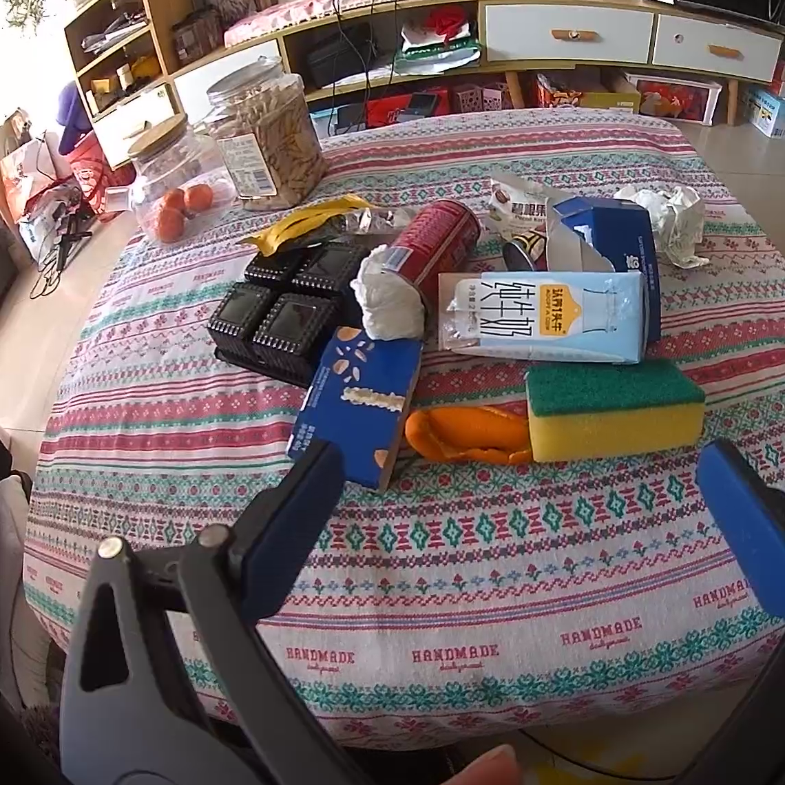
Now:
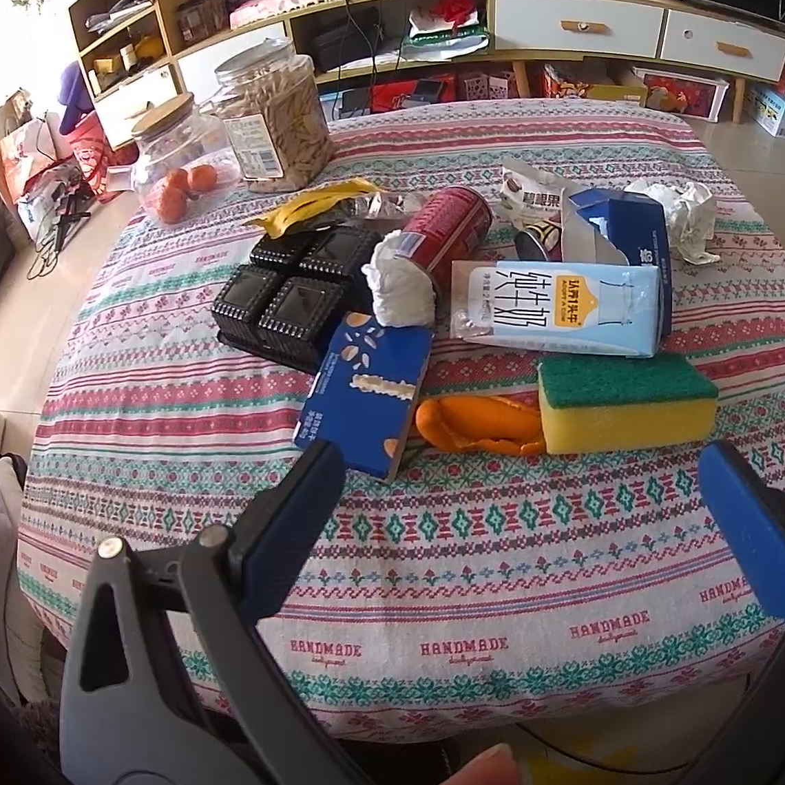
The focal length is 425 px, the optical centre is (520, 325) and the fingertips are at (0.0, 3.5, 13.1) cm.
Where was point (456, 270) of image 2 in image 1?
[443, 282]
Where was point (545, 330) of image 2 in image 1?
[531, 339]
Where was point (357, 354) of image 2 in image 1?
[348, 367]
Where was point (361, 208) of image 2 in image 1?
[351, 224]
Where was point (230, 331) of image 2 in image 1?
[226, 347]
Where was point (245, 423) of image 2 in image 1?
[242, 436]
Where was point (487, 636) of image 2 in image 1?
[477, 643]
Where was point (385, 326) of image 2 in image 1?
[375, 340]
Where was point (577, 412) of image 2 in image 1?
[561, 420]
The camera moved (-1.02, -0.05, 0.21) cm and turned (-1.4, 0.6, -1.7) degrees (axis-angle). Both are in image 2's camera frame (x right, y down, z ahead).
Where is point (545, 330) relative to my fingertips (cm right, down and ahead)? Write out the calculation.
Same point in image 1: (531, 339)
Lens distortion: small
Corrected for the turn = (531, 339) rotated by (1.4, -0.6, 1.7) degrees = (526, 329)
Shift in x = 526 - 545 = -19 px
Pixels from centre = 526 - 520 = 6 px
Depth = (focal length * move right - pixels from centre * move ahead) / shift = (425 * (-1.02) - 6 * 0.21) / (-19) = (-433.5 - 1.26) / (-19) = -434.76 / (-19) = 22.9 cm
Right of the camera = (x - centre x) * depth / focal length = (545 - 520) * 22.9 / 425 = 1.3 cm
Down from the camera = (y - centre y) * depth / focal length = (330 - 325) * 22.9 / 425 = 0.3 cm
From the fingertips = (right, down, depth) - fingertips = (1.3, 0.3, 22.9) - (0.0, 3.5, 13.1) = (1.3, -3.2, 9.8) cm
Is that point where the fingertips would close? no
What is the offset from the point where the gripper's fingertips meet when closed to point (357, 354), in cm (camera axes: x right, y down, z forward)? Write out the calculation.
Same point in image 1: (348, 367)
Lens distortion: too large to triangulate
Depth ~ 22.9 cm
Right of the camera ~ -9.3 cm
Down from the camera ~ 1.6 cm
From the fingertips = (right, down, depth) - fingertips = (-9.3, 1.6, 22.9) - (0.0, 3.5, 13.1) = (-9.3, -1.9, 9.8) cm
Is that point where the fingertips would close? no
